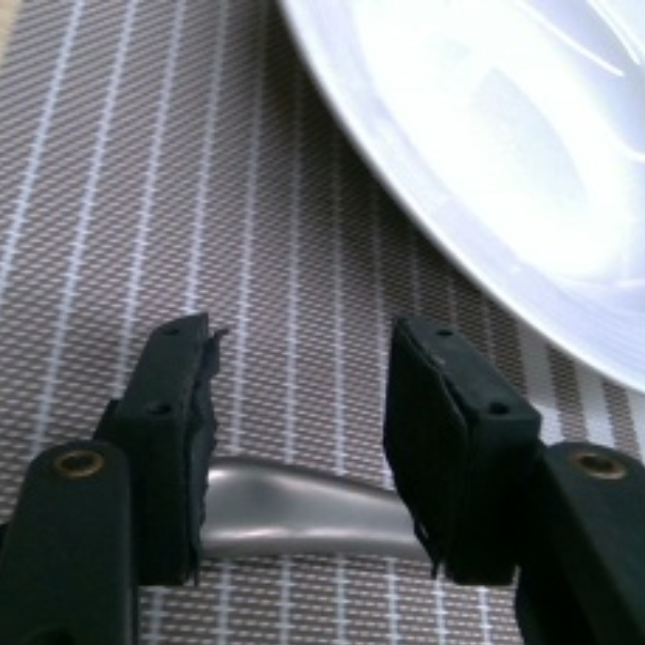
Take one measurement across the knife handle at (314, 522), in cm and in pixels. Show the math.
Real size ≈ 1.4 cm
Endpoints: (314, 471), (314, 553)
Apparent size = 553 - 471 = 82 px
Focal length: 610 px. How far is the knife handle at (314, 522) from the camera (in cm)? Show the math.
Depth = focal length * real size / apparent size = 610 * 1.4 / 82 = 10.4 cm
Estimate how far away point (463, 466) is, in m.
0.073
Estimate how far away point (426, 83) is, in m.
0.201
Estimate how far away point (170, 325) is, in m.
0.097
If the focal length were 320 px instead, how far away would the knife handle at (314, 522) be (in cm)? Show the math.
Depth = focal length * real size / apparent size = 320 * 1.4 / 82 = 5.5 cm
